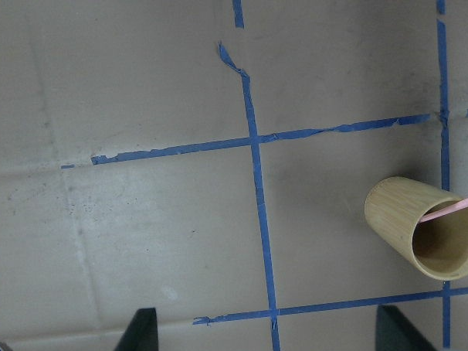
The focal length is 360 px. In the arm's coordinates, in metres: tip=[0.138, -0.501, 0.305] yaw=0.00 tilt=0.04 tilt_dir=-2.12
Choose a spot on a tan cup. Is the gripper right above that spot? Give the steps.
Tan cup: at (445, 247)
Going straight down, the gripper lands at: (253, 199)
Error right in the image: about 0.209 m
Error up in the image: about -0.043 m
Image right, in the arm's axes = (cos(yaw), sin(yaw)) = (cos(0.00), sin(0.00)) = (1.000, 0.000)
Image up, in the arm's axes = (-sin(yaw), cos(yaw)) = (0.000, 1.000)
Move = error right * image right + error up * image up = 0.209 * (1.000, 0.000) + (-0.043) * (0.000, 1.000) = (0.209, -0.043) m
New position = tip + move = (0.138, -0.501) + (0.209, -0.043) = (0.347, -0.544) m
Length of the move = sqrt(0.209^2 + (-0.043)^2) = 0.213 m
Lined up (within 0.02 m)? 0.213 >= 0.02, so no
